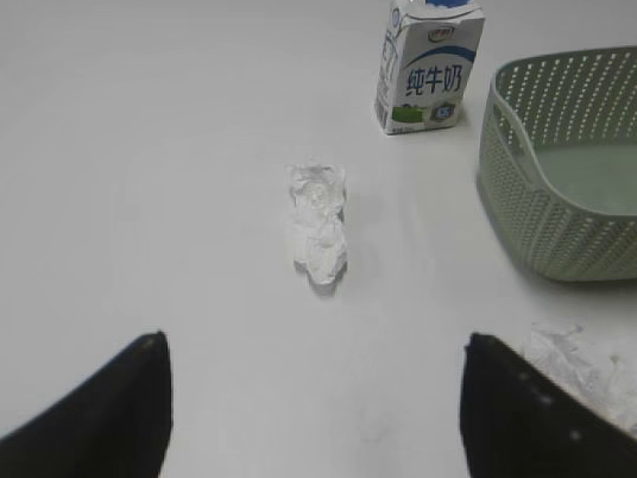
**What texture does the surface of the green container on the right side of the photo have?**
The surface of the green container is covered in a grid of small perforations.

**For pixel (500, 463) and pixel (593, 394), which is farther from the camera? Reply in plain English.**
I'd go with pixel (593, 394).

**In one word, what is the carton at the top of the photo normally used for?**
Storage

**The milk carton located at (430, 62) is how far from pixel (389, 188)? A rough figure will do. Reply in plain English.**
They're about 101 mm apart.

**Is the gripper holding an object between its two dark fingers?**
No, it is not.

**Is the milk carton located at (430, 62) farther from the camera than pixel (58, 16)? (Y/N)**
N

